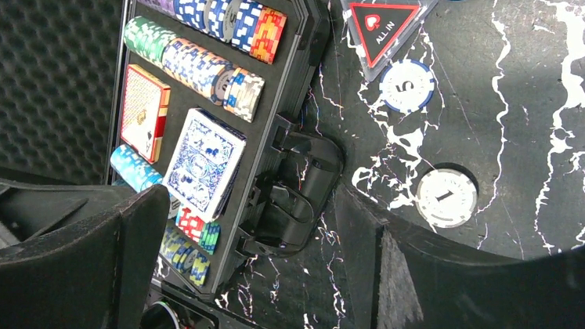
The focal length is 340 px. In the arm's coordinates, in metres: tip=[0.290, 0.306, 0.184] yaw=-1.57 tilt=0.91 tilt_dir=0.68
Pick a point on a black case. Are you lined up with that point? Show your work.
Black case: at (287, 74)
Going straight down, the gripper lands at: (383, 139)
Gap right in the picture ≈ -0.058 m
Gap up in the picture ≈ 0.052 m
Picture right, in the arm's axes = (cos(yaw), sin(yaw)) = (cos(-1.57), sin(-1.57)) = (0.001, -1.000)
Picture up, in the arm's axes = (-sin(yaw), cos(yaw)) = (1.000, 0.001)
Move = gap right × picture right + gap up × picture up = -0.058 × (0.001, -1.000) + 0.052 × (1.000, 0.001) = (0.052, 0.058) m
New position = tip + move = (0.290, 0.306) + (0.052, 0.058) = (0.342, 0.364) m
Distance to move = √(0.052² + 0.058²) = 0.078 m
Lined up (within 0.02 m)? 0.078 ≥ 0.02, so no
